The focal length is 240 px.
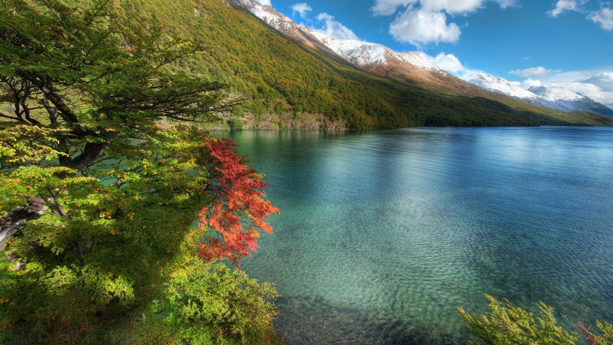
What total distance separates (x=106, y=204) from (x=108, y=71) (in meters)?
4.38

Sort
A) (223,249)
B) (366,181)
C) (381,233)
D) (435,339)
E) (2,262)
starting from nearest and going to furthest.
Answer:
(2,262) → (435,339) → (223,249) → (381,233) → (366,181)

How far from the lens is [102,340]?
668 centimetres

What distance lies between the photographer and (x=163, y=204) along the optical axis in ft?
37.7

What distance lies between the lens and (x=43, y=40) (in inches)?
267

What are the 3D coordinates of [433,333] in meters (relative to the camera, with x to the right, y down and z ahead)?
(5.34, 6.76, 9.99)

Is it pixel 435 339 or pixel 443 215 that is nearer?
pixel 435 339

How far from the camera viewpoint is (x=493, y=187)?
30.3 meters

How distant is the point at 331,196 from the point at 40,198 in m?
21.1

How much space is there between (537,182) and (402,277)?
110 ft

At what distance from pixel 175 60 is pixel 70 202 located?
6392 millimetres

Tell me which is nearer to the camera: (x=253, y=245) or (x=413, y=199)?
(x=253, y=245)

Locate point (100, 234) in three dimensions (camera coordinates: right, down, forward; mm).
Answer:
(-6195, 1854, 7133)

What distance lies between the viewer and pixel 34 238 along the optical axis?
579 cm

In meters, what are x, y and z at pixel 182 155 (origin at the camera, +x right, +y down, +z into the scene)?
(-6.85, -0.96, 13.12)

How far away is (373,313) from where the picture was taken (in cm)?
1085

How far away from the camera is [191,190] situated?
11.8m

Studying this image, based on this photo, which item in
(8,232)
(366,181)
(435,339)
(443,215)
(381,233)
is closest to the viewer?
(8,232)

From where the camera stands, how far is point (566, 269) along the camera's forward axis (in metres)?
14.2

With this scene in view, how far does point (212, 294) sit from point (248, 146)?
50132 mm

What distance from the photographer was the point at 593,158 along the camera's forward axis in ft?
165

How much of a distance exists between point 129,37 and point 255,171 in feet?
27.2

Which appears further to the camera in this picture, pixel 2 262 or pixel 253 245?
pixel 253 245
